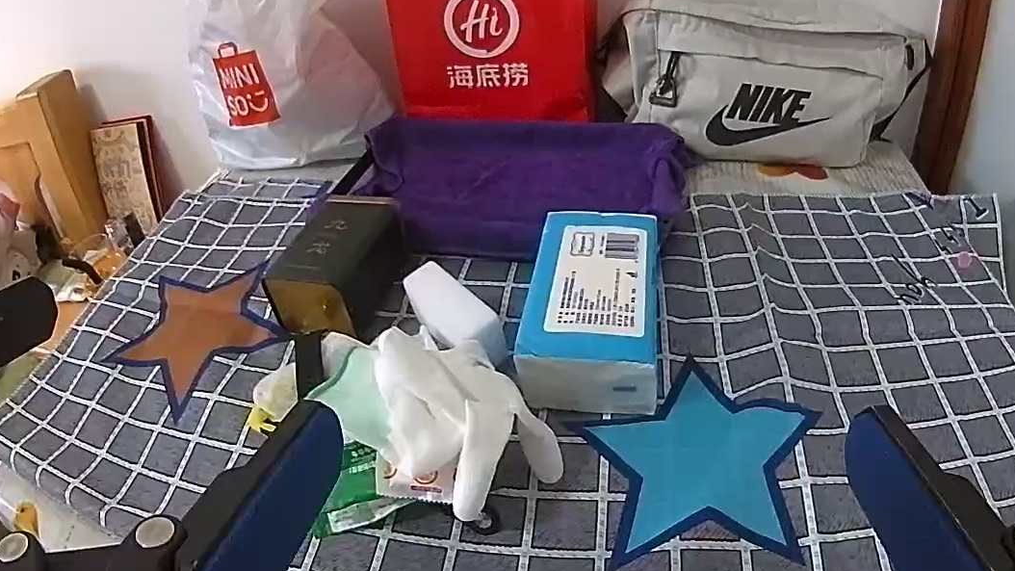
Depth of the blue tissue pack from the viewer?
a: 14.2 in
b: 21.1 in
a
What does the blue tissue pack measure across?
a: 2.1 in
b: 3.5 in
b
From where this photo was taken, how far away is the white sponge block?
a: 7.9 in
b: 15.7 in
b
